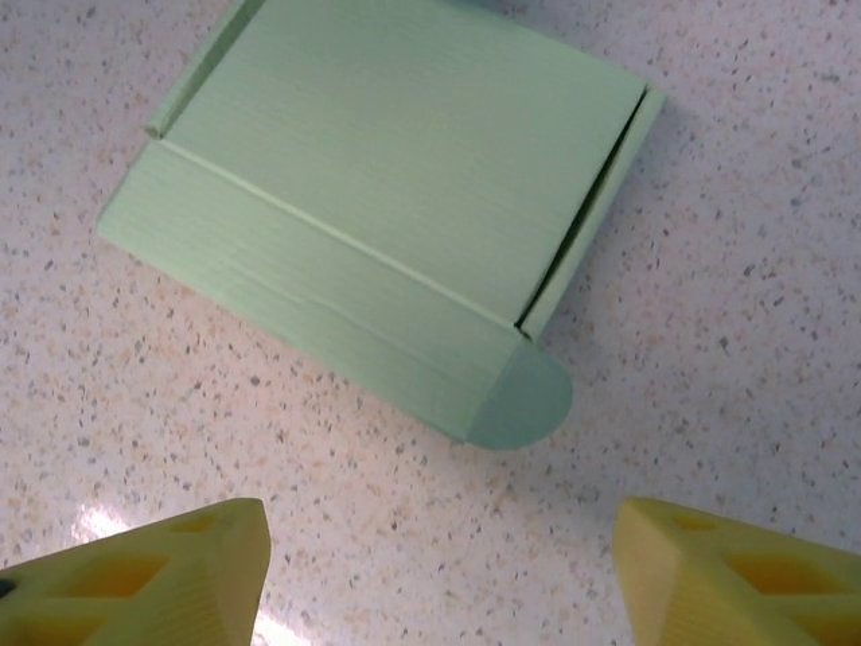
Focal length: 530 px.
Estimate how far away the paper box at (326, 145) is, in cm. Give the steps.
Physical span ≈ 15.5 cm
Edges: (186, 73), (572, 272)
Span in pixels = √((572 − 186)² + (272 − 73)²) = 434 px
Distance from the camera = focal length × physical span / span in pixels = 530 × 15.5 / 434 = 18.9 cm
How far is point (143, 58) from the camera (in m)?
0.239
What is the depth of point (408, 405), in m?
0.167
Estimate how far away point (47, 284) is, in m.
0.217
